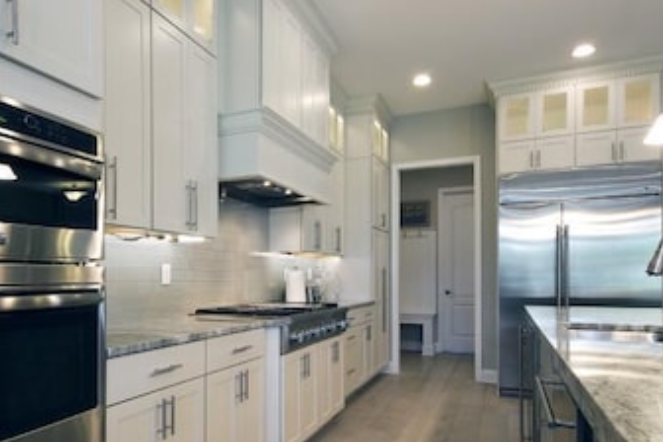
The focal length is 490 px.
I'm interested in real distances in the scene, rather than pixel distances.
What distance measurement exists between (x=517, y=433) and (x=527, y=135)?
106 inches

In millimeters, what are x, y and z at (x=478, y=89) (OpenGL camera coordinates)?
(1379, 1233, -5269)

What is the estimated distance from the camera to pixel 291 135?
3.32 meters

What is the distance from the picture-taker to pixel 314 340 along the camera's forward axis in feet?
10.2

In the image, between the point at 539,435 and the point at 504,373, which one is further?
the point at 504,373

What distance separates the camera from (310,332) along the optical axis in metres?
3.05

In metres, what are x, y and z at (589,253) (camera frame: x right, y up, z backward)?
(2.15, -0.32, -4.56)

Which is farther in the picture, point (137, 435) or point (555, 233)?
point (555, 233)

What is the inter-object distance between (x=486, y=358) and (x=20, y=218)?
497cm

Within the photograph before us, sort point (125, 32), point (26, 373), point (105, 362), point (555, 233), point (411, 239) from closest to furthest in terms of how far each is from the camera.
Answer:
point (26, 373), point (105, 362), point (125, 32), point (555, 233), point (411, 239)

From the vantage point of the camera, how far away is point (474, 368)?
19.1 ft

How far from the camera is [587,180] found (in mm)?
4661

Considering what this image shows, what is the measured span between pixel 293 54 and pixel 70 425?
2.71 metres

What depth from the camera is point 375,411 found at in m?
3.97

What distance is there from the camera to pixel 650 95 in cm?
473

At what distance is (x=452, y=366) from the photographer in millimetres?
6172

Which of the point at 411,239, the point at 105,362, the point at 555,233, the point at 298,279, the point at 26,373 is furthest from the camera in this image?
the point at 411,239

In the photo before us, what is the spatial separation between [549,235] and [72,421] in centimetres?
430

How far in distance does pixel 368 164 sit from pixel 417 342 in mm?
3467

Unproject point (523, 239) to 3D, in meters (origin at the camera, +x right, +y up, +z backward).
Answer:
(1.68, -0.21, -4.73)

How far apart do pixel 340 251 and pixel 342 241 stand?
0.10m

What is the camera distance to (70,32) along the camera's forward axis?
1.47m

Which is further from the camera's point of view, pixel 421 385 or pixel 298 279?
pixel 421 385
